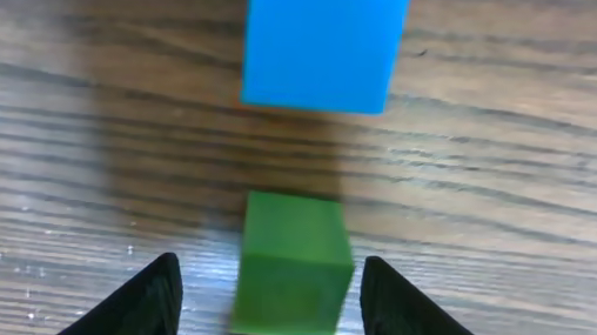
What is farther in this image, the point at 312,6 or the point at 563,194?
the point at 563,194

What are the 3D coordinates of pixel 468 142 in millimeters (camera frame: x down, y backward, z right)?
(-7, -104, 44)

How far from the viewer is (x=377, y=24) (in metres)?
0.065

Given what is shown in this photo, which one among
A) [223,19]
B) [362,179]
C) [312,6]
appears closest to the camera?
[312,6]

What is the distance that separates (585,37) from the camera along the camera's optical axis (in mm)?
94

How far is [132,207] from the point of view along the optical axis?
0.108m

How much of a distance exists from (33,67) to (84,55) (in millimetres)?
14

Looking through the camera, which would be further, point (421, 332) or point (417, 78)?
point (417, 78)

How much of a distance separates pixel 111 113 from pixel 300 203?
55 mm

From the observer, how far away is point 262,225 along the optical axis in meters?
0.094

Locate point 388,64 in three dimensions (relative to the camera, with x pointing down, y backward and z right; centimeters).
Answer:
(-1.8, -6.8, 1.6)

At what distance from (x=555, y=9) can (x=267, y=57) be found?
7.0 centimetres

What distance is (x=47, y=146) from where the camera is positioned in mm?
98

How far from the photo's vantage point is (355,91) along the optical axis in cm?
7.0

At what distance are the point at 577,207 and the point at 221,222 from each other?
0.331ft

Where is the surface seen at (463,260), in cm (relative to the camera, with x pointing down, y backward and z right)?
(2.8, -12.1, 4.9)

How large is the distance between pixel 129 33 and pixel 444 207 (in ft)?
0.312

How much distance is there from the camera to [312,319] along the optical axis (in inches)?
2.82

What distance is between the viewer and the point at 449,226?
0.115m

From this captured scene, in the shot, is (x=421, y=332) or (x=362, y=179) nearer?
(x=421, y=332)

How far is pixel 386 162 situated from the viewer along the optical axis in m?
0.105

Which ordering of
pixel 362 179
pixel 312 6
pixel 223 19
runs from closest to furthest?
pixel 312 6
pixel 223 19
pixel 362 179

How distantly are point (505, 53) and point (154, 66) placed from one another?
0.084m
